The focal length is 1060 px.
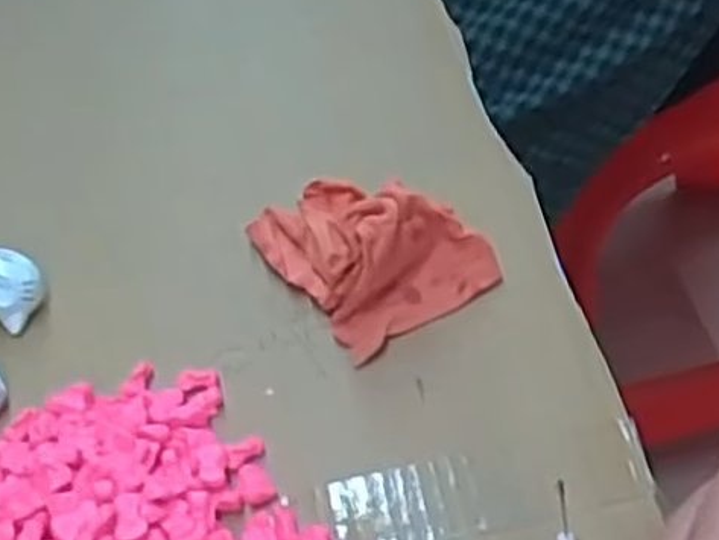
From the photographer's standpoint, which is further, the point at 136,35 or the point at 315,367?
the point at 136,35

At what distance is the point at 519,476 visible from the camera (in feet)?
0.92

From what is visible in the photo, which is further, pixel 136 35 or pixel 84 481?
pixel 136 35

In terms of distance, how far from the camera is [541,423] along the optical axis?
11.42 inches

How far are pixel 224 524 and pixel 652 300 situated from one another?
107.4 centimetres

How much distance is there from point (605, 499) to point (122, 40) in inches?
11.60

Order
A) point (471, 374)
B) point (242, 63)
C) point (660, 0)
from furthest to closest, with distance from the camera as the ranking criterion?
point (660, 0)
point (242, 63)
point (471, 374)

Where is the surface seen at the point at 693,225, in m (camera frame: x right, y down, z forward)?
(0.389, -0.052, 1.242)

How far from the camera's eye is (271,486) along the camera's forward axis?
283 millimetres

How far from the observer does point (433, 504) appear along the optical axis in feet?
0.91

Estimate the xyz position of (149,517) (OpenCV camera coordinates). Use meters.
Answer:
(-0.051, 0.060, 0.263)

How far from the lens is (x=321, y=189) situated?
0.31 meters

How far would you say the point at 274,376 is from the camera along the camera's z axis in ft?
1.02

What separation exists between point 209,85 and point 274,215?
127 mm

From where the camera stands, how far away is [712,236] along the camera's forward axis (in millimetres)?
1257

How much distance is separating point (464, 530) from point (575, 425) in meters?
0.04

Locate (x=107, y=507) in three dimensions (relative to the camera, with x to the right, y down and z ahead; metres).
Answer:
(-0.062, 0.058, 0.265)

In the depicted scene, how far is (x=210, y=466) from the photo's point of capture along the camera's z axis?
28.2cm

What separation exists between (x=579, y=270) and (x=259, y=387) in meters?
0.63

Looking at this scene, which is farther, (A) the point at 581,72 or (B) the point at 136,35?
(A) the point at 581,72

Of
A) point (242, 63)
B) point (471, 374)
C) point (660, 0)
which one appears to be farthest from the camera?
point (660, 0)

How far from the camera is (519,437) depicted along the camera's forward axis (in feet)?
0.94

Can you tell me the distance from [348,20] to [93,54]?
0.11 m
